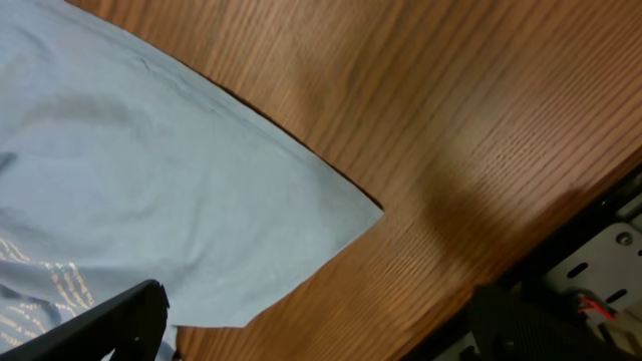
Q1. Side offset from my fingertips to the cloth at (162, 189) in meters? Answer in JSON. Use signs: + is right.
A1. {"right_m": -0.13}

Q2. What advance is still needed to bring the fingertips level with the cloth in meters? Answer in JSON.
A2. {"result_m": 0.17}

